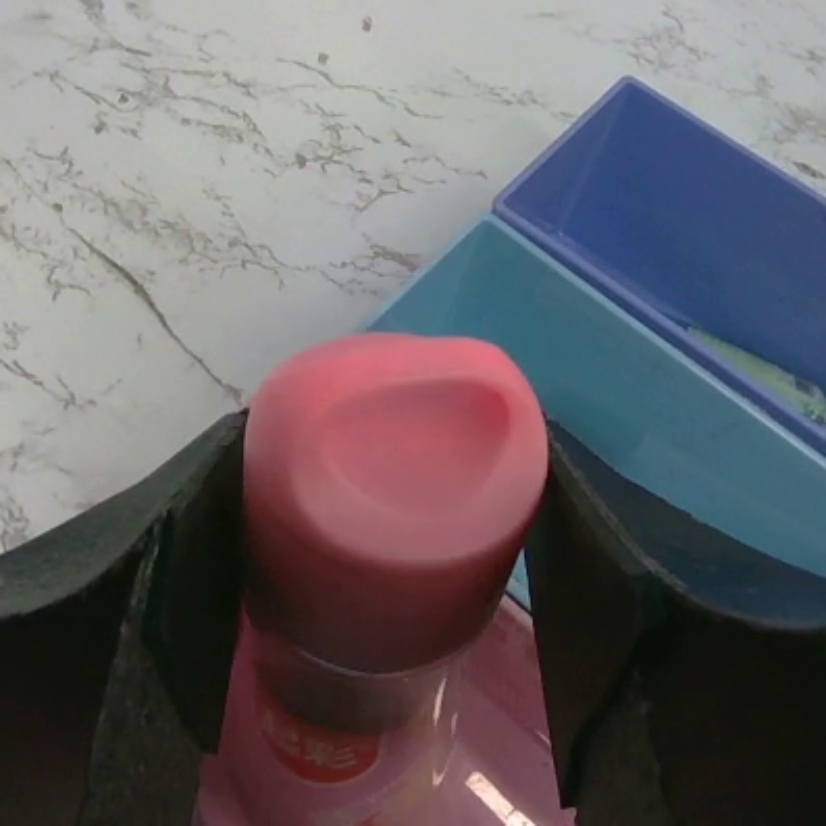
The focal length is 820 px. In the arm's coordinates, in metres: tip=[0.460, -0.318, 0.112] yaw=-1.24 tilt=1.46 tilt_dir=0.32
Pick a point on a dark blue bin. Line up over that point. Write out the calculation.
Dark blue bin: pixel (799, 275)
Spot straight below the gripper: (385, 431)
Error right in the picture ≈ 0.126 m
Error up in the picture ≈ 0.078 m
Picture right, in the arm's axes = (cos(yaw), sin(yaw)) = (cos(-1.24), sin(-1.24)) = (0.325, -0.946)
Picture up, in the arm's axes = (-sin(yaw), cos(yaw)) = (0.946, 0.325)
Move = error right × picture right + error up × picture up = 0.126 × (0.325, -0.946) + 0.078 × (0.946, 0.325) = (0.115, -0.094) m
Goal = tip + move = (0.460, -0.318) + (0.115, -0.094) = (0.575, -0.412) m
Length of the move = √(0.115² + (-0.094)²) = 0.149 m
Already lined up (within 0.02 m)? 0.149 ≥ 0.02, so no
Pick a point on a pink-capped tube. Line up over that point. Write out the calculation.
Pink-capped tube: pixel (390, 489)
Spot straight below the gripper: (385, 431)
Error right in the picture ≈ -0.001 m
Error up in the picture ≈ -0.026 m
Picture right, in the arm's axes = (cos(yaw), sin(yaw)) = (cos(-1.24), sin(-1.24)) = (0.325, -0.946)
Picture up, in the arm's axes = (-sin(yaw), cos(yaw)) = (0.946, 0.325)
Move = error right × picture right + error up × picture up = -0.001 × (0.325, -0.946) + (-0.026) × (0.946, 0.325) = (-0.025, -0.008) m
Goal = tip + move = (0.460, -0.318) + (-0.025, -0.008) = (0.435, -0.326) m
Length of the move = √((-0.025)² + (-0.008)²) = 0.026 m
Already lined up (within 0.02 m)? 0.026 ≥ 0.02, so no
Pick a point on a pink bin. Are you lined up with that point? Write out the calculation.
Pink bin: pixel (519, 754)
Spot straight below the gripper: (385, 431)
Error right in the picture ≈ 0.042 m
Error up in the picture ≈ -0.043 m
Picture right, in the arm's axes = (cos(yaw), sin(yaw)) = (cos(-1.24), sin(-1.24)) = (0.325, -0.946)
Picture up, in the arm's axes = (-sin(yaw), cos(yaw)) = (0.946, 0.325)
Move = error right × picture right + error up × picture up = 0.042 × (0.325, -0.946) + (-0.043) × (0.946, 0.325) = (-0.027, -0.054) m
Goal = tip + move = (0.460, -0.318) + (-0.027, -0.054) = (0.433, -0.372) m
Length of the move = √((-0.027)² + (-0.054)²) = 0.060 m
Lined up (within 0.02 m)? 0.060 ≥ 0.02, so no
